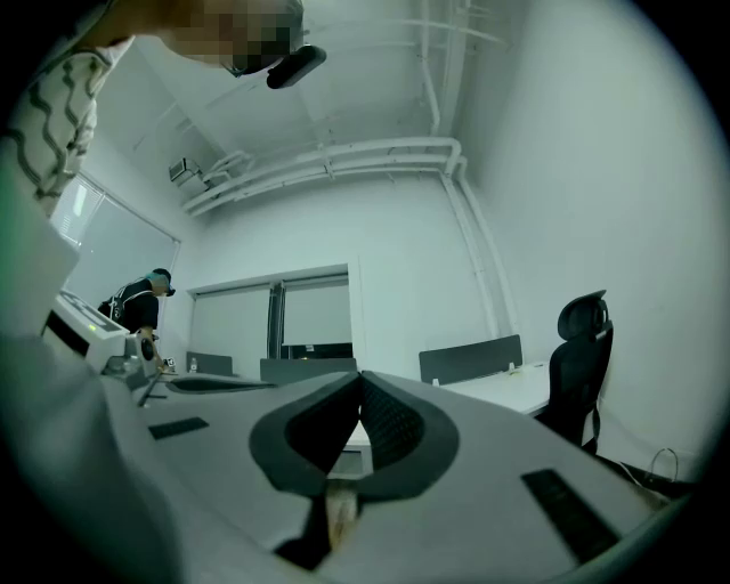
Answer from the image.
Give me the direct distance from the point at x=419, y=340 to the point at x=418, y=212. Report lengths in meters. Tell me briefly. The Euclidean distance from the point at x=419, y=340 to the point at x=418, y=212 measures 1.183 m.
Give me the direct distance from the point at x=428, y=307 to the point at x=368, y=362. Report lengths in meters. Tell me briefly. The Euclidean distance from the point at x=428, y=307 to the point at x=368, y=362 measures 0.614 m.
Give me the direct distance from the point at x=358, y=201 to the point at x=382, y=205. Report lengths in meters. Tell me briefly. The Euclidean distance from the point at x=358, y=201 to the point at x=382, y=205 measures 0.259 m.
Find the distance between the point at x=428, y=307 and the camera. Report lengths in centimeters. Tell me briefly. From the viewpoint of this photo, the point at x=428, y=307 is 128.9 cm away.
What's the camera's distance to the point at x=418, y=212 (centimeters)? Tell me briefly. Measured from the camera, the point at x=418, y=212 is 156.4 cm away.
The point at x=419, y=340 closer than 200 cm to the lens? Yes
